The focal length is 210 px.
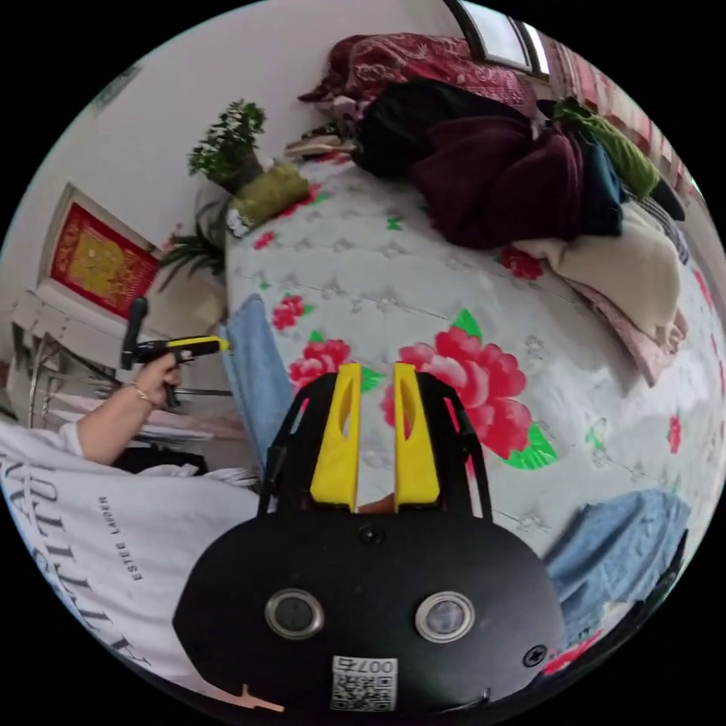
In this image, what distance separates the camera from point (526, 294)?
309mm

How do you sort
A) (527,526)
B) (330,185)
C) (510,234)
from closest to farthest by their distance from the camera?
(527,526) → (510,234) → (330,185)

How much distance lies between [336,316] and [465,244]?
306 millimetres

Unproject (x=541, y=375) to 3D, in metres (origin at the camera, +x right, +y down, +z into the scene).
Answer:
(0.284, 0.006, 0.270)

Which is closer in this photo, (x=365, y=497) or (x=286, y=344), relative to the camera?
(x=365, y=497)

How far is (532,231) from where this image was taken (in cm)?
26.2

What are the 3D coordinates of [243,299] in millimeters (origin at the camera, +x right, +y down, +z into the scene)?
(-336, -199, 517)

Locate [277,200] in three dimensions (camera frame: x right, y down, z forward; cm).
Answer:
(-29.5, -58.5, 55.4)

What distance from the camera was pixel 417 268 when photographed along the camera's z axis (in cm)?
38.6

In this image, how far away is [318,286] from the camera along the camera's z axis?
447mm

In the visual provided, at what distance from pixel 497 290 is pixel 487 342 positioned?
0.109 m

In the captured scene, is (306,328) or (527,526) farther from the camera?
(306,328)

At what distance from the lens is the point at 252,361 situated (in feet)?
1.277

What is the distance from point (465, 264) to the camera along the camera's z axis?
14.17 inches

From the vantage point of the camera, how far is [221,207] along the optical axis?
976mm

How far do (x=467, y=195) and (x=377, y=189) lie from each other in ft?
1.065

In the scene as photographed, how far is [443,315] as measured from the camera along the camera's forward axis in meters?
0.345

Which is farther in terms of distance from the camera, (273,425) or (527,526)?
(273,425)

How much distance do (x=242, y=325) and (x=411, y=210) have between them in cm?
49.5

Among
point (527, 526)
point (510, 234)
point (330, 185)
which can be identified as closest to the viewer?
point (527, 526)

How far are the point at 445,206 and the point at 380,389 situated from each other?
39.3 cm

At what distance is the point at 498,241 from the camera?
318mm

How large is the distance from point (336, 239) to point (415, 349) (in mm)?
363
